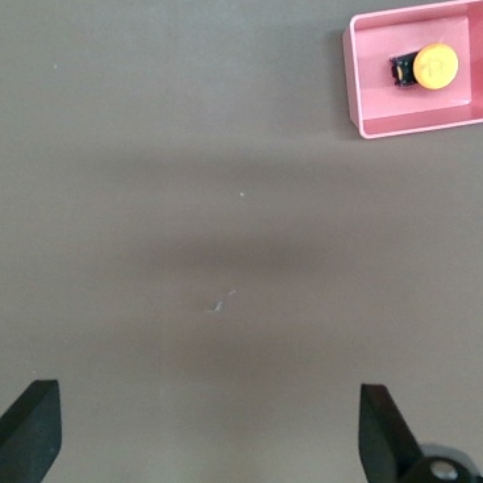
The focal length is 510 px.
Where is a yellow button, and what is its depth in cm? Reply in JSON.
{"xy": [436, 63], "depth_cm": 44.3}
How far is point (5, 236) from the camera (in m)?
0.554
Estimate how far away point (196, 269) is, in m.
0.570
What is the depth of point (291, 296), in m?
0.582
